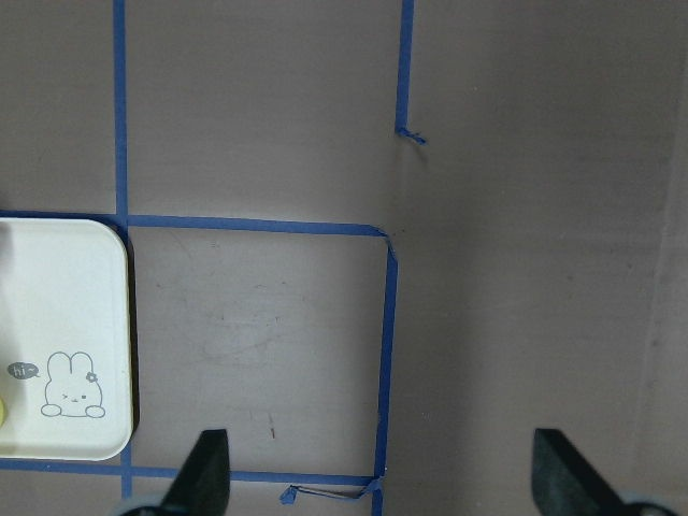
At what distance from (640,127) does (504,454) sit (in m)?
0.318

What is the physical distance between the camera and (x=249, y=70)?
42.1 centimetres

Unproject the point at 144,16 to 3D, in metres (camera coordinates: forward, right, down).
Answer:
(0.415, -0.169, -0.203)

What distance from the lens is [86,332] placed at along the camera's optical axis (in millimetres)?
452

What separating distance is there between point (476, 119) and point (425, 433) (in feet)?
0.947

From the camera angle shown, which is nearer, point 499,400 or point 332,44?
point 332,44

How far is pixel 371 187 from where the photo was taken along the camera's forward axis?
0.435m

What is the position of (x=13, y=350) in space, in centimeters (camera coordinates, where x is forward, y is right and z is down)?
(45.4, -30.5, 8.3)

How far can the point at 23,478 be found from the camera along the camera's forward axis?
0.473 meters

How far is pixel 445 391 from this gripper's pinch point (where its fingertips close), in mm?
319

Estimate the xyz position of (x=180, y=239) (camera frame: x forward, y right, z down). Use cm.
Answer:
(44.1, -14.7, -1.9)

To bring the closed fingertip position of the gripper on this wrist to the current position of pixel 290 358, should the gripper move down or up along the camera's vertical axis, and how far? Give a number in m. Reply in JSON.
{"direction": "down", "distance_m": 0.033}

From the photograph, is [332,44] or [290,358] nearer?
[332,44]

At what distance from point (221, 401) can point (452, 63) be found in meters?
0.363

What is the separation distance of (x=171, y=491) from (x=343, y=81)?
0.373 meters

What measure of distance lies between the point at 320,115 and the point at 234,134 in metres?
0.076

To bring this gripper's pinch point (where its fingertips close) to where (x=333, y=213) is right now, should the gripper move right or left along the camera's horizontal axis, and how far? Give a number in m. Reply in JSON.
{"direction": "left", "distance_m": 0.024}

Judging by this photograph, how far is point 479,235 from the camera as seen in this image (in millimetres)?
441

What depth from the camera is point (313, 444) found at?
1.542ft

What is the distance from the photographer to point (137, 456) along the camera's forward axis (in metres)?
0.471

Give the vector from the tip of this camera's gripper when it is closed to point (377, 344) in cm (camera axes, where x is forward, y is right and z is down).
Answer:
(29.6, 1.6, 2.0)

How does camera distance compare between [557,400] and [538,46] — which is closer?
[538,46]

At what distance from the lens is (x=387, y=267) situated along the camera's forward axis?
445 mm

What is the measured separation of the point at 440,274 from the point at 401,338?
0.068 m

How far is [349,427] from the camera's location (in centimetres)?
46.7
